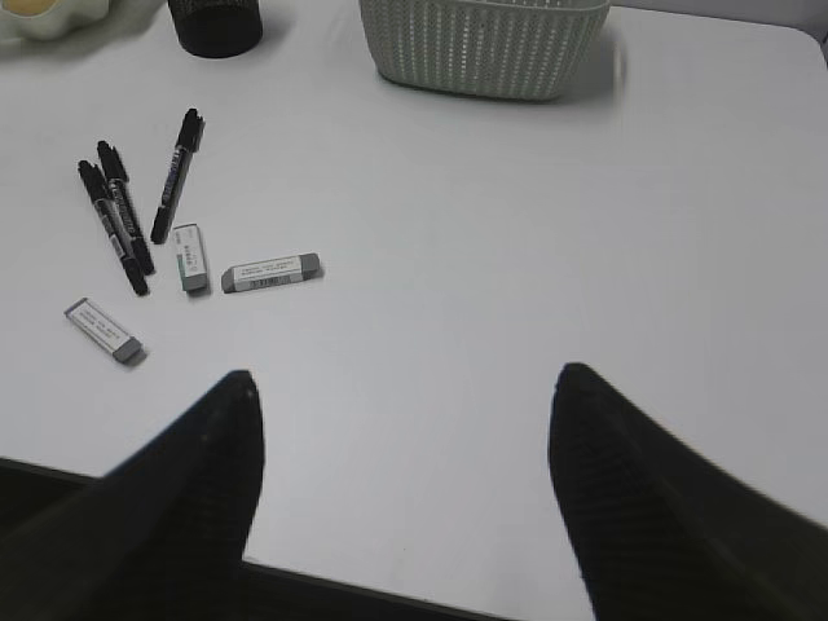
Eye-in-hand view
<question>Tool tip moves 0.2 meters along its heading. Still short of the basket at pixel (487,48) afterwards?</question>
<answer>yes</answer>
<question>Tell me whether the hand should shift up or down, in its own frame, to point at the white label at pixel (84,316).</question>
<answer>down</answer>
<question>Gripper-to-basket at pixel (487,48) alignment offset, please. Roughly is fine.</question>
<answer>0.07 meters right / 0.04 meters up</answer>
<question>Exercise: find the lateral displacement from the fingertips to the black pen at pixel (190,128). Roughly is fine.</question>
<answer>0.16 meters left</answer>
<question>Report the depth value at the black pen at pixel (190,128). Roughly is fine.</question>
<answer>about 0.49 meters</answer>
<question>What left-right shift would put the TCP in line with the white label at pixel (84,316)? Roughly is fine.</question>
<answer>0.19 meters left</answer>
